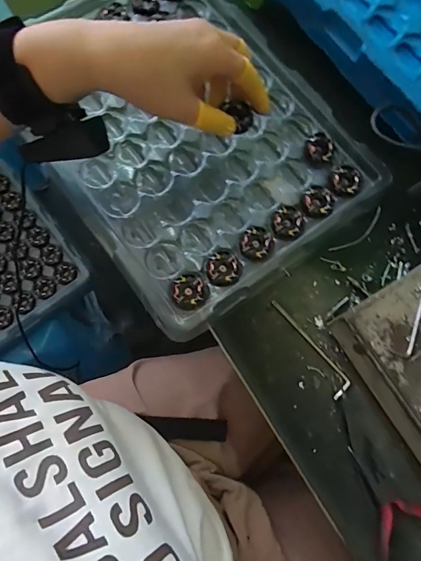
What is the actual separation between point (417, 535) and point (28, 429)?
1.052 feet

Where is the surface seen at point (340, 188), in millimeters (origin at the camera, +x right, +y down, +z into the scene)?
(130, -92, 391)

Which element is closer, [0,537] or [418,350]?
[0,537]

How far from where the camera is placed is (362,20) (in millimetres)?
374

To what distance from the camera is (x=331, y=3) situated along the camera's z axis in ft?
1.220

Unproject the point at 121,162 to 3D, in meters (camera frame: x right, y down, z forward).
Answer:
(-0.091, -0.119, 0.395)

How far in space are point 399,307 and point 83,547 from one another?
280mm

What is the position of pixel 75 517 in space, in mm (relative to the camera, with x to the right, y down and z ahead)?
(-77, 134, 221)

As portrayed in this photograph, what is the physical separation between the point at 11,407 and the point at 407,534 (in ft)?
1.073

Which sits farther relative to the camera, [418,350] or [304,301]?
[304,301]

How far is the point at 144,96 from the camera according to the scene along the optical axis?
279mm

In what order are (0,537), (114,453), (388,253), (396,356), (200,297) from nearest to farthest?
1. (0,537)
2. (114,453)
3. (396,356)
4. (200,297)
5. (388,253)

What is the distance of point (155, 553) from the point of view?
23.1 centimetres

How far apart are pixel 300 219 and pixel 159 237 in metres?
0.139

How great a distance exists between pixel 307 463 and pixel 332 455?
0.022 meters

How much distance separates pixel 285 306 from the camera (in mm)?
371

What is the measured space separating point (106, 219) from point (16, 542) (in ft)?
0.859

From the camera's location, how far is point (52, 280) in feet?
2.029

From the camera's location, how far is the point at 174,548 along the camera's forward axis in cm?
24.5

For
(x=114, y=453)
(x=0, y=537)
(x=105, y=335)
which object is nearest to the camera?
(x=0, y=537)

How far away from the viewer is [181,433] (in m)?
0.468

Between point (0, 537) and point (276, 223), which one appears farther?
point (276, 223)

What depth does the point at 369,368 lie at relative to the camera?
1.132 feet
